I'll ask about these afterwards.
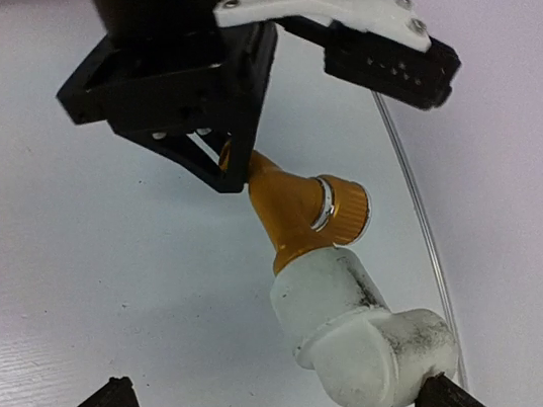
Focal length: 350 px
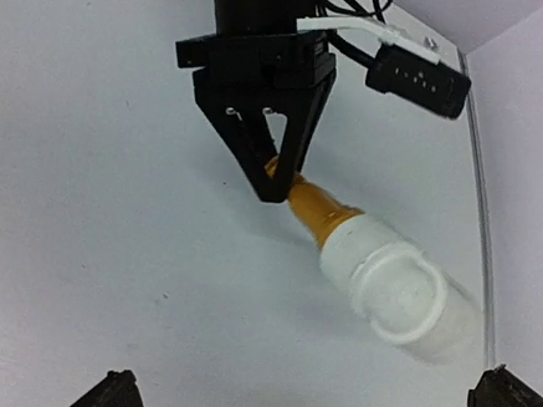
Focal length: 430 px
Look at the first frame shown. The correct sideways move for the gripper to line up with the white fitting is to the right.
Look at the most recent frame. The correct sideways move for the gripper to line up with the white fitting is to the right.
